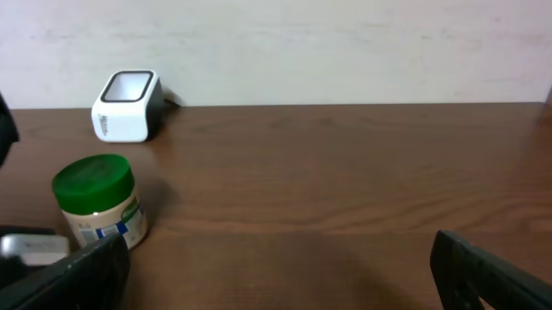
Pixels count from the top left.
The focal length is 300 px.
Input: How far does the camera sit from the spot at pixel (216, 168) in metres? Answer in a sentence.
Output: It's roughly 0.418 m from the lens.
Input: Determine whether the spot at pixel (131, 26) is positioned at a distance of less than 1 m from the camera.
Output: Yes
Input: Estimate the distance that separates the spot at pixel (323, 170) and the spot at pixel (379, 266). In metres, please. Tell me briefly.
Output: Straight line: 0.159 m.
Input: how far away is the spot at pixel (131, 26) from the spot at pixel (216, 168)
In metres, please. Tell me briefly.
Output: Around 0.324 m, point to point.
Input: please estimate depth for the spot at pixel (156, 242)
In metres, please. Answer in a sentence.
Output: The camera is 0.307 m from the spot at pixel (156, 242).
